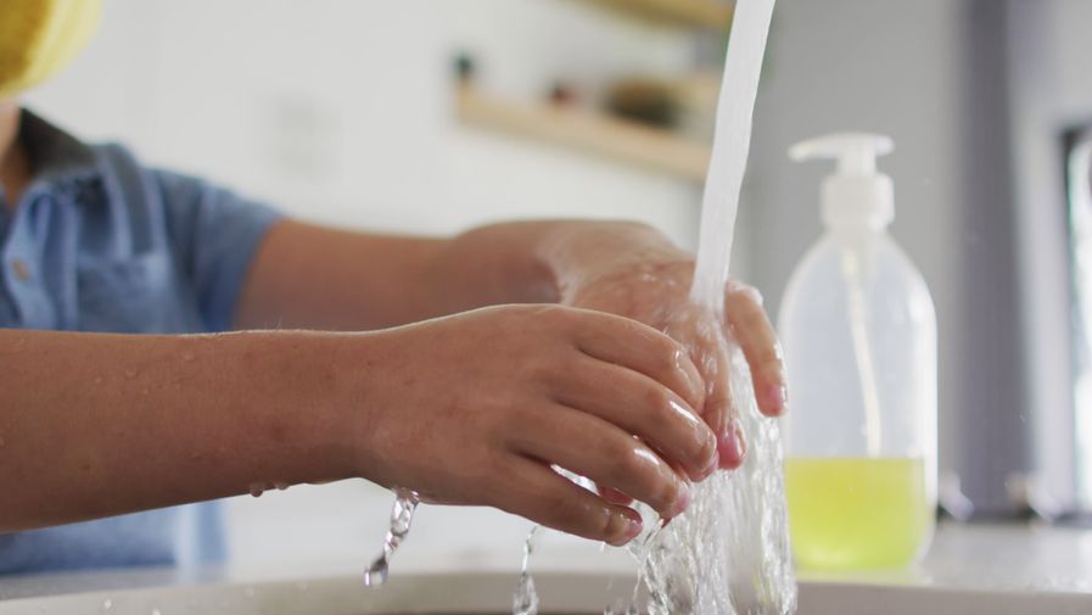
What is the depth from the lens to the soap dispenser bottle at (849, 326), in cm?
80.5
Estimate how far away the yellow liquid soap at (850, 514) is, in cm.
73.6
